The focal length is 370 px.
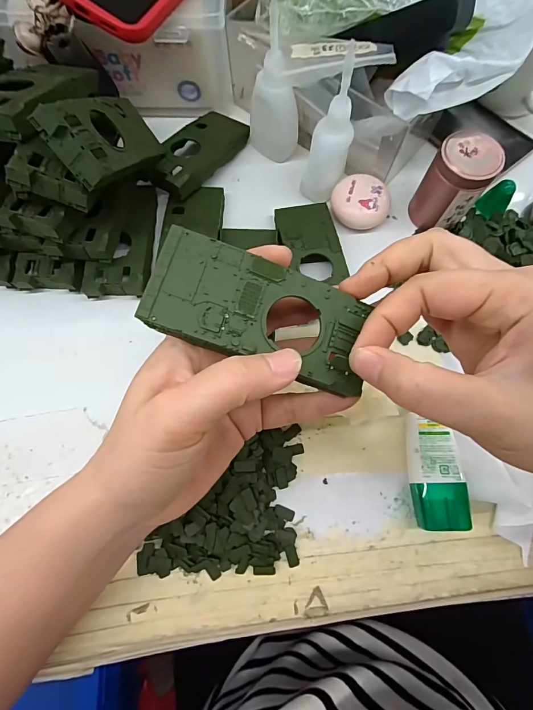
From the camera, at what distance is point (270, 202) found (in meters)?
0.325

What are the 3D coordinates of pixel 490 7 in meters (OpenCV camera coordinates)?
(0.159, -0.246, 0.261)

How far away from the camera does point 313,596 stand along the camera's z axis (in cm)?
23.5

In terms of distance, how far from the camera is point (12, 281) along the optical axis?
11.14 inches

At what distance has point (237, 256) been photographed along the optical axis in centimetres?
16.4

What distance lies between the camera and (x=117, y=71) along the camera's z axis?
31.7cm

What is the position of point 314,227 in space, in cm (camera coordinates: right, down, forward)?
(3.9, -10.4, 29.9)

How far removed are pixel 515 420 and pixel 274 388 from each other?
3.52 inches

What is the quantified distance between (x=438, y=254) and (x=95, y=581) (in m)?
0.225

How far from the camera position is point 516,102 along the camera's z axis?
335 millimetres

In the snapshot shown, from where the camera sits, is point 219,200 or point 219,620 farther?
point 219,200

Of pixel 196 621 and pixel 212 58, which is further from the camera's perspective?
pixel 212 58

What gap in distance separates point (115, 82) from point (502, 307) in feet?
1.188

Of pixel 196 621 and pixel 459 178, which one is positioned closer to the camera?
pixel 196 621

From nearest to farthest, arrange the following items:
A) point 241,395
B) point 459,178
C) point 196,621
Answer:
point 241,395
point 196,621
point 459,178

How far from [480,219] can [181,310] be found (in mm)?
287

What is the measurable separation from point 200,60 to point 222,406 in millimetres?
320

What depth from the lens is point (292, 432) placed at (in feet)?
0.874

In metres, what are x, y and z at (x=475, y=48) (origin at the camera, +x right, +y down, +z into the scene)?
(0.149, -0.218, 0.262)

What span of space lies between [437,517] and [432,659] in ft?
0.783

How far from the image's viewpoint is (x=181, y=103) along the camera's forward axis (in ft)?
1.136

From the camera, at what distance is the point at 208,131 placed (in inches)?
12.73

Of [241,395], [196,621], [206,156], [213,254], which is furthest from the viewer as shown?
[206,156]
